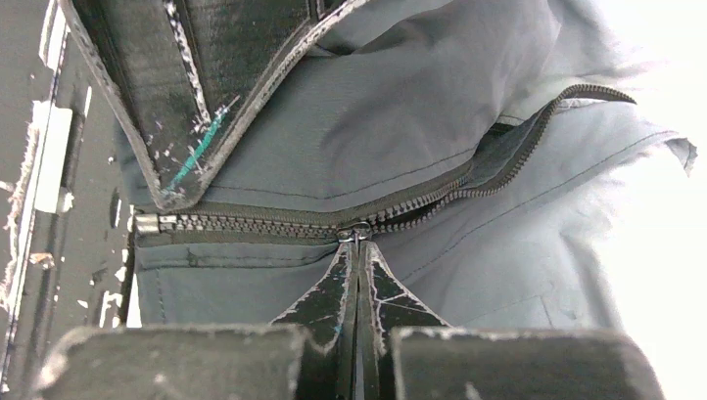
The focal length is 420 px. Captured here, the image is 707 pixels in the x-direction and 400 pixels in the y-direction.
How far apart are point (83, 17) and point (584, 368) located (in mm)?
134

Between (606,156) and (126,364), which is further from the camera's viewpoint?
(606,156)

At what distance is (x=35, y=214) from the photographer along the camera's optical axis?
27.7 centimetres

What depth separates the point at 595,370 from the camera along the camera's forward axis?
1.24 inches

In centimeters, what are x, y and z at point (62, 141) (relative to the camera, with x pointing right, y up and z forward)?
(-19.4, 3.9, 28.5)

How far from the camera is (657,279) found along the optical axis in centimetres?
26.5

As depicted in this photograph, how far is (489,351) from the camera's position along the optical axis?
1.29 inches

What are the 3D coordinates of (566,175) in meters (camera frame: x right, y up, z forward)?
(0.145, 0.017, 0.283)

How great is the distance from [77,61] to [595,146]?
0.357 m

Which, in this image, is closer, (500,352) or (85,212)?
(500,352)

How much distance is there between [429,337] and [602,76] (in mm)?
322

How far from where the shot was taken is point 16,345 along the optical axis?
10.50 inches

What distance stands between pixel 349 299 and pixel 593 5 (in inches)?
11.37

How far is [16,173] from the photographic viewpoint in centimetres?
27.7

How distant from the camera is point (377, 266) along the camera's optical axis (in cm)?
11.6

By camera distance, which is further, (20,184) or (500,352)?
(20,184)

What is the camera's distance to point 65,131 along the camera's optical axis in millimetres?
286

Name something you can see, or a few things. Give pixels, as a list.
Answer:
- slider (354, 232)
